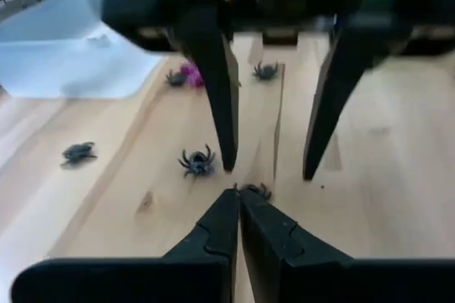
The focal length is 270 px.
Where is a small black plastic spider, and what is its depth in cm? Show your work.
Pixel: (197, 164)
Opposite edges: (183, 165), (214, 158)
Size in the image = √((214 − 183)² + (165 − 158)²) = 32 px
Physical size ≈ 2.4 cm
Depth = focal length × physical size ÷ size in the image = 270 × 2.4 ÷ 32 = 20.2 cm
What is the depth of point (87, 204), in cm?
18.9
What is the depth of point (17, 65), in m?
0.280
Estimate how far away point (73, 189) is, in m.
0.202
